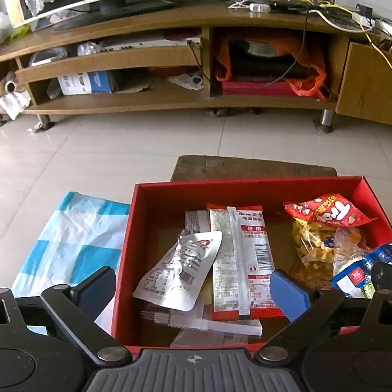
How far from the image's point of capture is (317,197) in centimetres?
31.5

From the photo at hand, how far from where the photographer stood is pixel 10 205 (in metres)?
0.764

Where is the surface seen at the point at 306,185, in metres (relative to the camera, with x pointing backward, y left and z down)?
(-0.304, -0.128, -0.013)

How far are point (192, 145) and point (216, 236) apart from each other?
627mm

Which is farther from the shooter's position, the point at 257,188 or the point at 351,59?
the point at 351,59

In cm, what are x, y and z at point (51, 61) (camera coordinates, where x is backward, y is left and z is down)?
(-76.1, 48.6, -46.2)

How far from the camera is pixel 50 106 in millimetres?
918

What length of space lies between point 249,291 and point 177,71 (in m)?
0.889

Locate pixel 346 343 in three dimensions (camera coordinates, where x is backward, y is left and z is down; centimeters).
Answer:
(-5.6, -3.9, 3.8)

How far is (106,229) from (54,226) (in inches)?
3.23

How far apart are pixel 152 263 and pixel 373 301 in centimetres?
25.1

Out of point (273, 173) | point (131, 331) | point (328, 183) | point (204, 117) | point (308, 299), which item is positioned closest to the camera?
point (308, 299)

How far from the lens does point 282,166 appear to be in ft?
1.416

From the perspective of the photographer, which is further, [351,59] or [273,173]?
[351,59]

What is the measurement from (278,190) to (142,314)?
19.9 cm

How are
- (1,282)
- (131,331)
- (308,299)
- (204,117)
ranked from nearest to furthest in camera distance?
(308,299)
(131,331)
(1,282)
(204,117)

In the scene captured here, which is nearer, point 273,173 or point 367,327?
point 367,327

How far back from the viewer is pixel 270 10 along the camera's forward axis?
2.141 ft

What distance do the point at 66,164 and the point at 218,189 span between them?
2.394 ft

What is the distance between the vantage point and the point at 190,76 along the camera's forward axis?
35.64 inches

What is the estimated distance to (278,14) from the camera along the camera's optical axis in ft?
2.071

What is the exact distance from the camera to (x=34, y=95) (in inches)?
35.54

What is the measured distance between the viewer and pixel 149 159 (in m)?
0.829
